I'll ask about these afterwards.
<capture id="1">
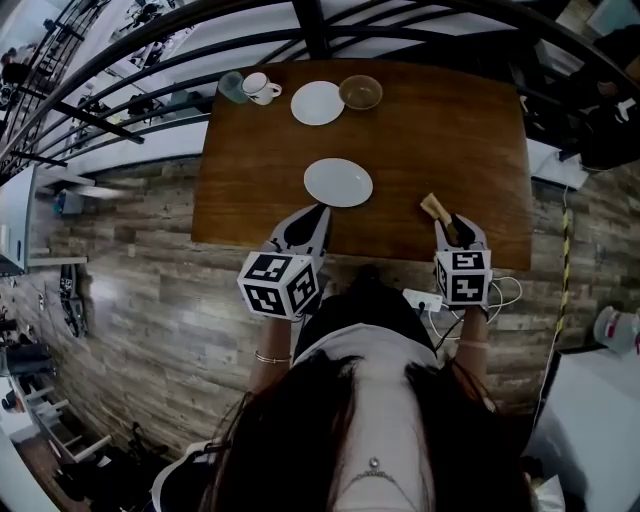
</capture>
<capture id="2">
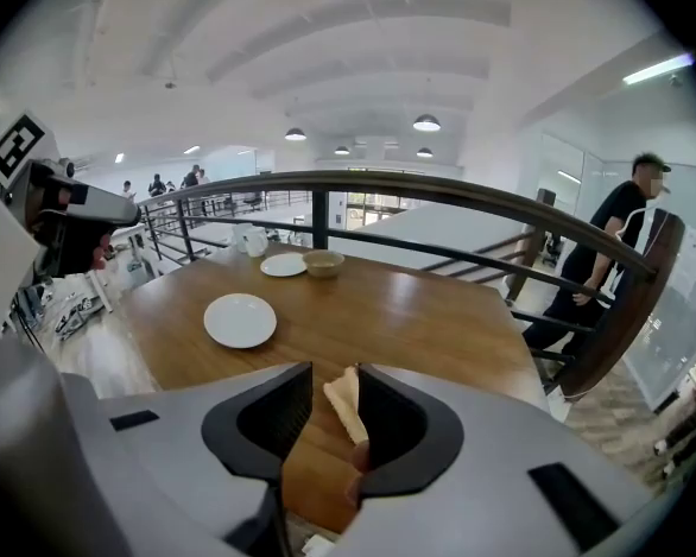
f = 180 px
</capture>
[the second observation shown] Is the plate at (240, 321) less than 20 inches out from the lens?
Yes.
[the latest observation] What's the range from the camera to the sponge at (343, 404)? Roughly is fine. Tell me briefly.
Approximately 7 inches.
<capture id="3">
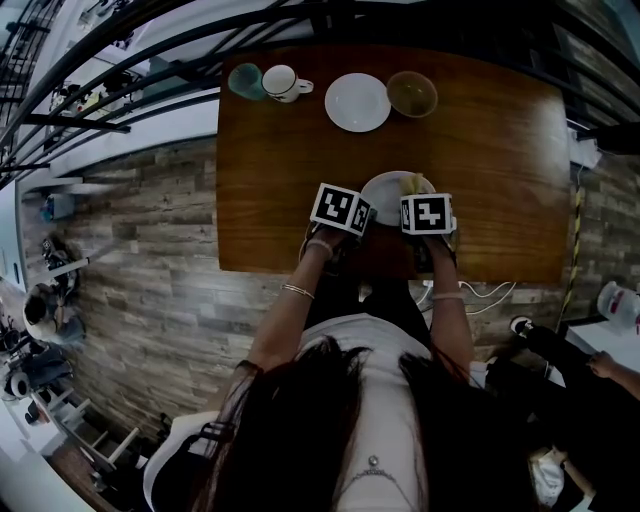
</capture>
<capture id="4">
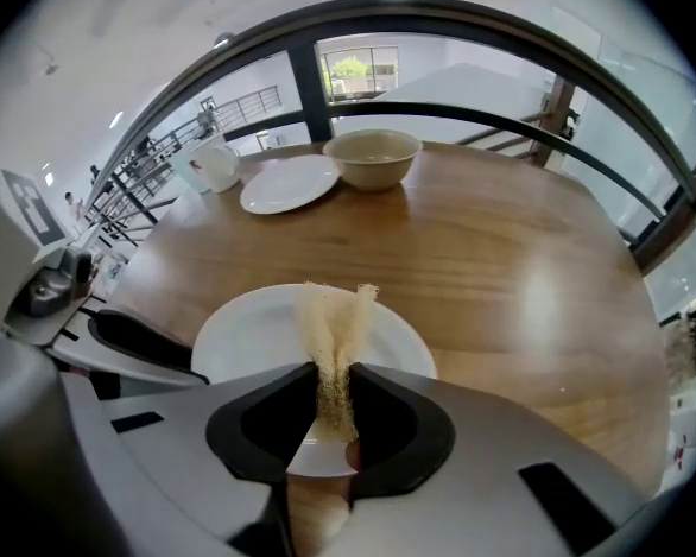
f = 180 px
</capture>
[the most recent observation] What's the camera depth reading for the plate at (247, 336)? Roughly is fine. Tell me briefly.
The camera is 5 inches from the plate at (247, 336).
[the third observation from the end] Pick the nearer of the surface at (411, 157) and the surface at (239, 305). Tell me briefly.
The surface at (239, 305) is in front.
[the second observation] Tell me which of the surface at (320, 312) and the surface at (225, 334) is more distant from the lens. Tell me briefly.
The surface at (320, 312), it's more distant.
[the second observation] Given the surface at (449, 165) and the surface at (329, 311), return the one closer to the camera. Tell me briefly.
It's the surface at (329, 311).
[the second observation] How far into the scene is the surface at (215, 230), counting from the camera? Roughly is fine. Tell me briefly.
I'd say 128 inches.
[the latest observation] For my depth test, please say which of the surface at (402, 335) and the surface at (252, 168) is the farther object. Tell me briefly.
The surface at (252, 168) lies farther out.
